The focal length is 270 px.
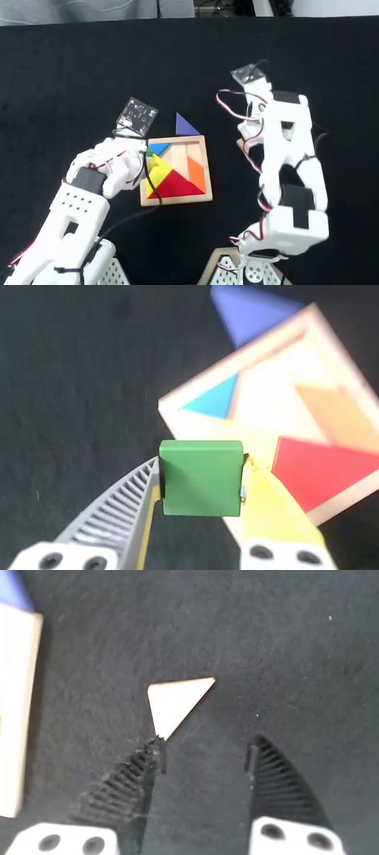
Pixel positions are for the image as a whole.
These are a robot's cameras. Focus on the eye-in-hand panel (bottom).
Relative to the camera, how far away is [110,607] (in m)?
0.130

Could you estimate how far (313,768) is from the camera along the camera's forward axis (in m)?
0.167

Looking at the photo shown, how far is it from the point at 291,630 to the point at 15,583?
0.440 ft

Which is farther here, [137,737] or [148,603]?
[137,737]

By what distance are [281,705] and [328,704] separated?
2.7cm

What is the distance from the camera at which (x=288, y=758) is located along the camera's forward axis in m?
0.164

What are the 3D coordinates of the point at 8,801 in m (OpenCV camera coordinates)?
(-0.106, 0.055, 0.160)

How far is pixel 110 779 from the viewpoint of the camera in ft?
0.321

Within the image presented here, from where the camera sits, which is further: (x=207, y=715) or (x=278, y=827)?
(x=207, y=715)

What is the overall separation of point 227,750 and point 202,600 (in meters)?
0.084

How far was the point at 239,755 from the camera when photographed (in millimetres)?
162

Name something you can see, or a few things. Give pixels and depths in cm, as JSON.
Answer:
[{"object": "pale wooden triangle", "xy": [176, 704], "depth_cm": 14.1}]

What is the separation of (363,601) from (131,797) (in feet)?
0.468

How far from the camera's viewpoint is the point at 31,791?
6.47 inches

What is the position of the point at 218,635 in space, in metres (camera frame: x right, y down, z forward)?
(0.017, -0.037, 0.137)

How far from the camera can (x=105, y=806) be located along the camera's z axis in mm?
87

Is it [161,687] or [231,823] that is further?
[231,823]

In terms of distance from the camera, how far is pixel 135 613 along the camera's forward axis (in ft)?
0.432
